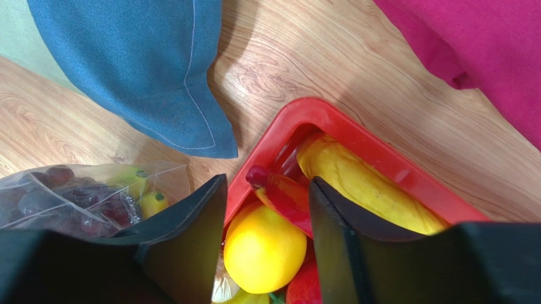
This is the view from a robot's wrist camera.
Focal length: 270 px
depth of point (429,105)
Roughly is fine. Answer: 201 mm from the camera.
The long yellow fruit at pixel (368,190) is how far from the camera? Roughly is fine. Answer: Depth: 171 mm.
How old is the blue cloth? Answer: I can't tell its age from the photo.
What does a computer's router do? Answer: Directs data between networks
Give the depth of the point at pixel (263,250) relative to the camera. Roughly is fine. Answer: 203 mm.
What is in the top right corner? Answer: A magenta cloth
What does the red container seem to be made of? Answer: It seems to be made of plastic.
